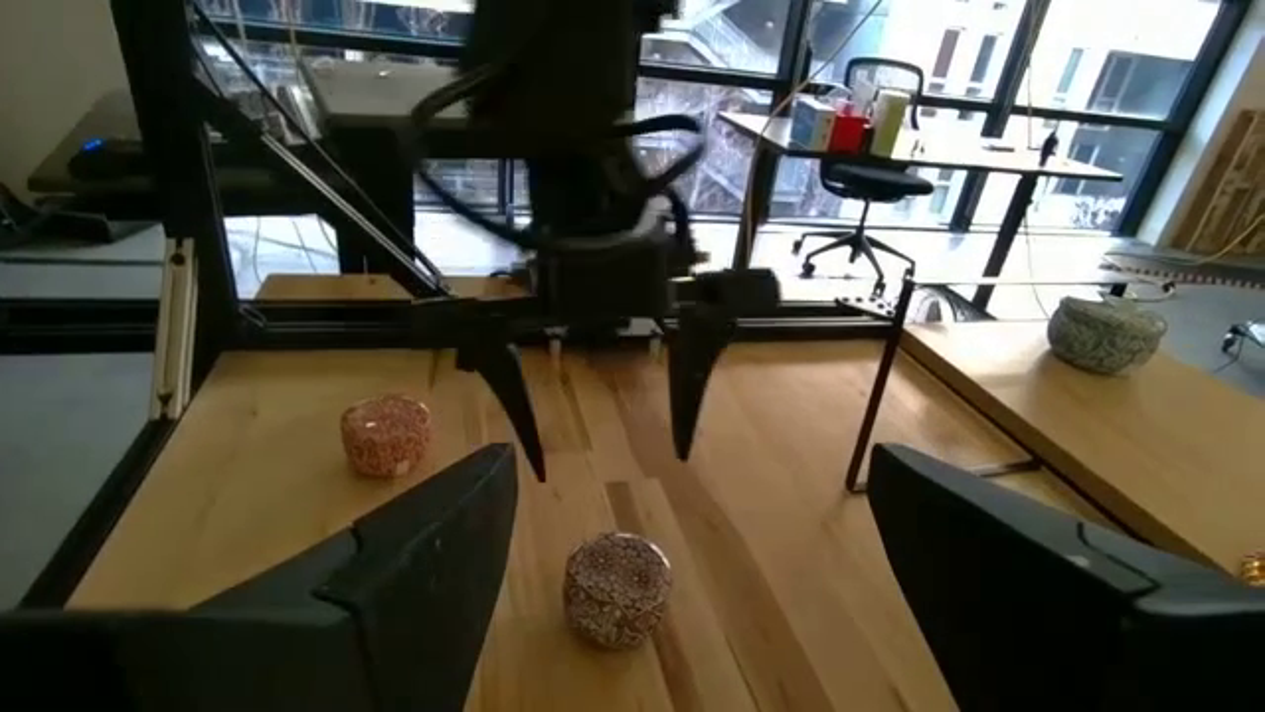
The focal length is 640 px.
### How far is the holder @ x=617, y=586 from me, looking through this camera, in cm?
35.6 centimeters

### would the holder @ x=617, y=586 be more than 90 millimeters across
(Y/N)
N

